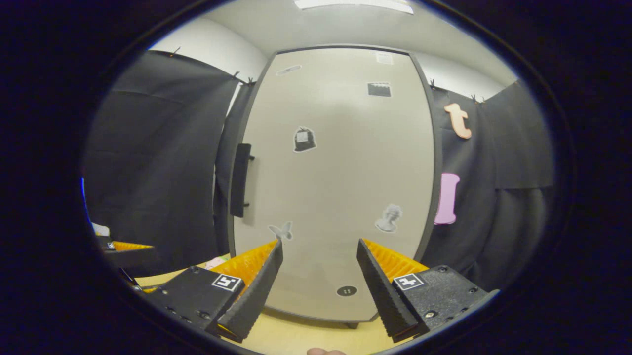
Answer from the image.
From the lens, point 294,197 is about 24.9 centimetres away.
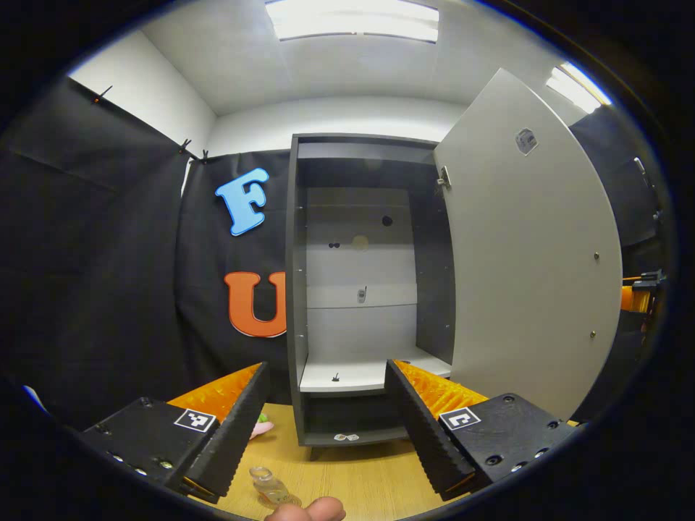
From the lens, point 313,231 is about 67.2 centimetres away.
